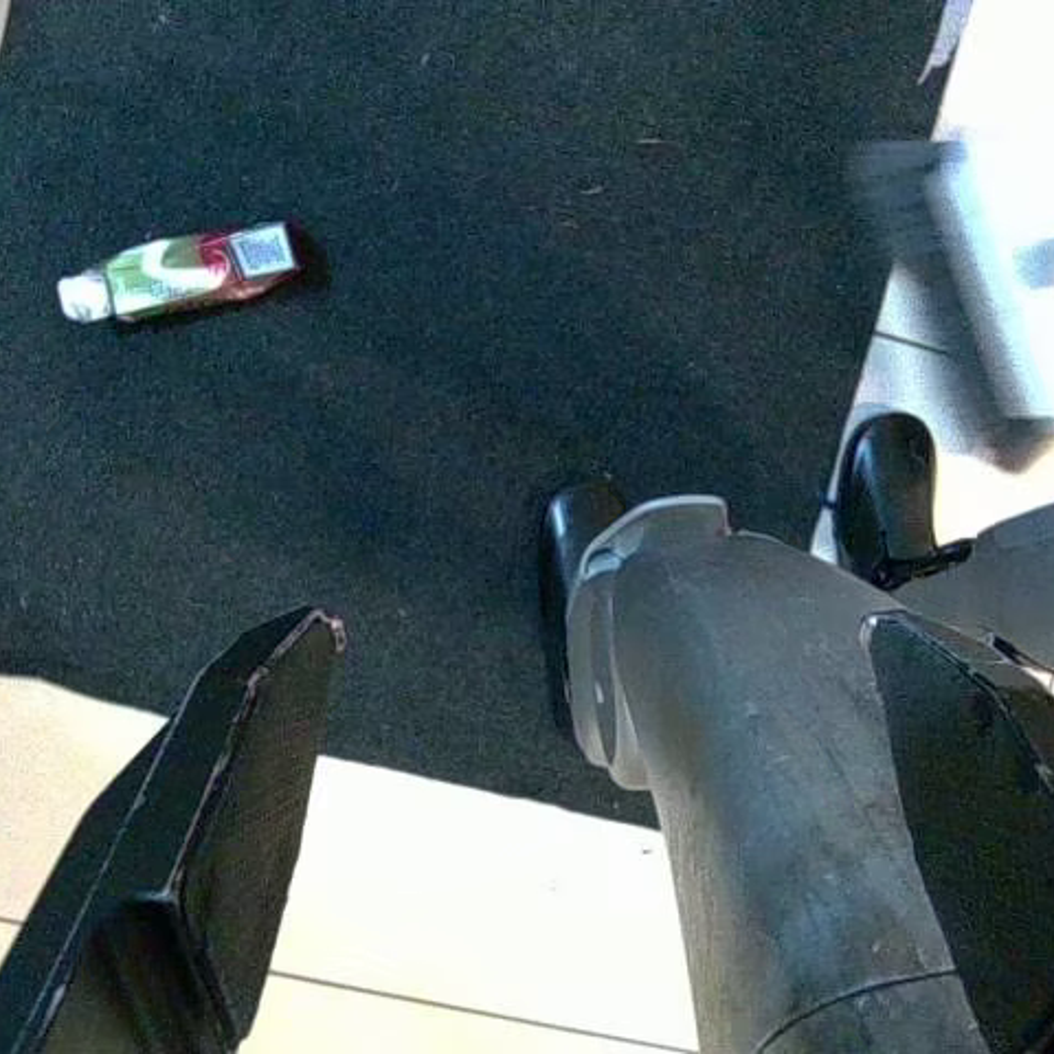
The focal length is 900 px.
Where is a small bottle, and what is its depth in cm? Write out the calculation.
Pixel: (176, 268)
Opposite edges: (57, 297), (295, 252)
Size in the image = √((295 − 57)² + (297 − 252)²) = 242 px
True size ≈ 16.3 cm
Distance from the camera = focal length × true size / size in the image = 900 × 16.3 / 242 = 60.6 cm
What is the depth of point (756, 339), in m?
0.648
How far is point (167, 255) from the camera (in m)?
0.583
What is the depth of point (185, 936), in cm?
6.8
